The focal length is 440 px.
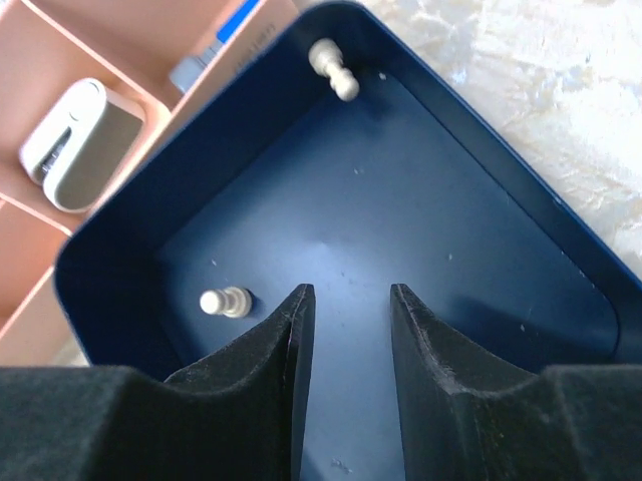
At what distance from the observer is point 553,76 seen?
0.196 meters

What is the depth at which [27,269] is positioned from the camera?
250 mm

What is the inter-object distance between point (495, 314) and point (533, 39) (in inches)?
5.23

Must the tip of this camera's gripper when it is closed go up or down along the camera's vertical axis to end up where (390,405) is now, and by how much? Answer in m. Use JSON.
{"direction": "down", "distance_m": 0.058}

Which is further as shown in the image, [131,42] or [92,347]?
[131,42]

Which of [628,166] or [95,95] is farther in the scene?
[95,95]

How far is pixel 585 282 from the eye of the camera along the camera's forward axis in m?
0.176

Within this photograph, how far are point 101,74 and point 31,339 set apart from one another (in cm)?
15.0

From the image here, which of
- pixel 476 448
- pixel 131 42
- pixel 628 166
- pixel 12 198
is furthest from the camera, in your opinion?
pixel 131 42

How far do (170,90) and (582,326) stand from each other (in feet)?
0.829

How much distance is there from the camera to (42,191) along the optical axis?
23.9cm

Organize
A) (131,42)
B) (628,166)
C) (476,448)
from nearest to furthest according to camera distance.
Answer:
(476,448) → (628,166) → (131,42)

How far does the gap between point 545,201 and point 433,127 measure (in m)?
0.072

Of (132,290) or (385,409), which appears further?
(132,290)

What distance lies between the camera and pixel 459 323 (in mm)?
192

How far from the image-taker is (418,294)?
0.660 feet

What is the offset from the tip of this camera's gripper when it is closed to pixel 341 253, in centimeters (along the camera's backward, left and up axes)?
(-6.9, 0.0, 1.1)

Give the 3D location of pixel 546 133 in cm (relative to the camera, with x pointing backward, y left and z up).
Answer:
(-19.3, -10.4, 4.9)

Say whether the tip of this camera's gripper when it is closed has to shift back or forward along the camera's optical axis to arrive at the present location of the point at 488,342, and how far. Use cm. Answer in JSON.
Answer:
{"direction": "forward", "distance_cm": 3.7}

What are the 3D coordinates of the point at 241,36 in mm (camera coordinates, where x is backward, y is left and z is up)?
(-213, 38, 98)

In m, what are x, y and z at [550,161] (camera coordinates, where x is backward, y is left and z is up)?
(-0.191, -0.105, 0.036)

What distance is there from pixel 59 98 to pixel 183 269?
10.7 cm

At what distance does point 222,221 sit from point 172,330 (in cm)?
6.6

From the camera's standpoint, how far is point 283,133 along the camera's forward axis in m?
0.240

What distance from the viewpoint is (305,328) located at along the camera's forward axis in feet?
0.373

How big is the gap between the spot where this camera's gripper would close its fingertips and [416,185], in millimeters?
83

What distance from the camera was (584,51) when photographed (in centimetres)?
19.3
